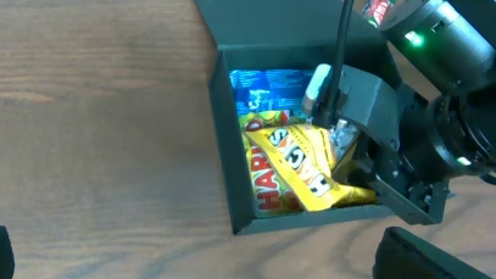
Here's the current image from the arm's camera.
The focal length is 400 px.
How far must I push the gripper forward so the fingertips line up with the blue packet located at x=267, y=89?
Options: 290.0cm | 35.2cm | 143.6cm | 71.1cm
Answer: 35.2cm
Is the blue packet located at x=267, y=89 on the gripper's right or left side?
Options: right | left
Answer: right
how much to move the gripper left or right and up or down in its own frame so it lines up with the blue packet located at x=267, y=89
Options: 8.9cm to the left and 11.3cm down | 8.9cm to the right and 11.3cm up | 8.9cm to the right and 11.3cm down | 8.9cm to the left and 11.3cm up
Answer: 8.9cm to the right and 11.3cm down
